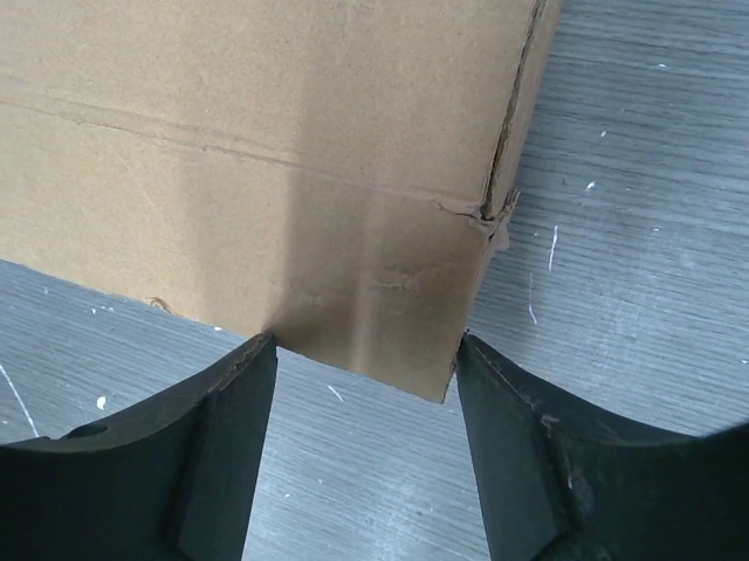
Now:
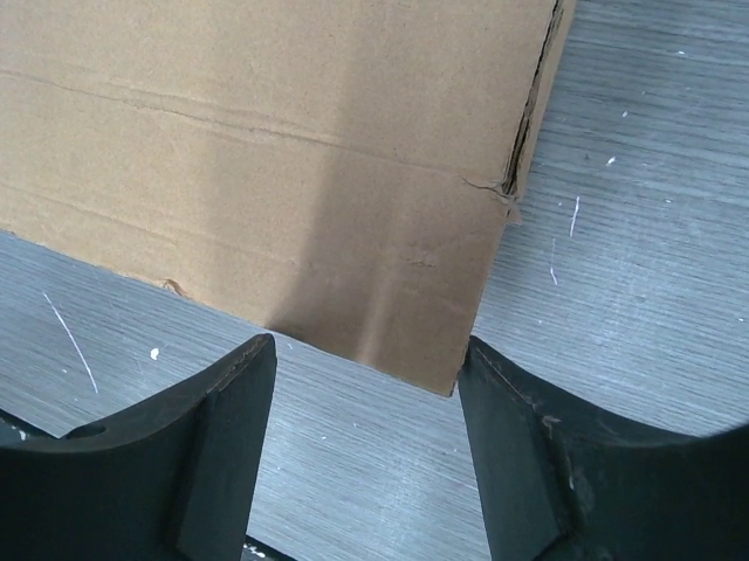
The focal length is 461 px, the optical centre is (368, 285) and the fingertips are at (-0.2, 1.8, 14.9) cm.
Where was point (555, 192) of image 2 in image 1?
[530, 221]
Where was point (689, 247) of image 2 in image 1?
[682, 280]
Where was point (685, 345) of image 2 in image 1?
[683, 390]
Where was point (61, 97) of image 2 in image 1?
out of view
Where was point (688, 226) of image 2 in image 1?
[680, 257]
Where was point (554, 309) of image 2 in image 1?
[534, 351]
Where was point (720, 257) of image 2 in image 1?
[717, 292]
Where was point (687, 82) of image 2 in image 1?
[671, 98]
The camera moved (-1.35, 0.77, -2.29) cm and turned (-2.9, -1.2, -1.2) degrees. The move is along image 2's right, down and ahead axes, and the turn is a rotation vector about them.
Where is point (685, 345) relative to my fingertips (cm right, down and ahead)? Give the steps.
In image 1: (683, 390)
Lens distortion: small
Without the rotation = (683, 390) rotated by (2.9, 1.2, 1.2) degrees = (692, 374)
Parallax in y = 374 − 345 = 29 px
Pixels from centre = 374 − 285 = 89 px
Depth = (focal length × move down − pixels from centre × move ahead) / parallax = (461 × 0.77 − 89 × (-2.29)) / 29 = (354.97 − (-203.81)) / 29 = 558.78 / 29 = 19.3 cm
Right of the camera = (x − centre x) × depth / focal length = (685 − 368) × 19.3 / 461 = 13.3 cm
Down from the camera = (y − centre y) × depth / focal length = (345 − 285) × 19.3 / 461 = 2.5 cm
From the fingertips = (right, down, depth) − fingertips = (13.3, 2.5, 19.3) − (-0.2, 1.8, 14.9) = (13.5, 0.7, 4.4) cm
Would closing now pinch that exact spot? no
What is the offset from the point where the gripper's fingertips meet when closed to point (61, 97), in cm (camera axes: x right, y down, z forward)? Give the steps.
In image 1: out of view, so can't triangulate
Depth ≈ 16.4 cm
Right of the camera ≈ -11.1 cm
Down from the camera ≈ -6.8 cm
From the fingertips = (right, down, depth) − fingertips = (-11.1, -6.8, 16.4) − (-0.2, 1.8, 14.9) = (-10.9, -8.6, 1.5) cm
Would closing now pinch that exact spot? no
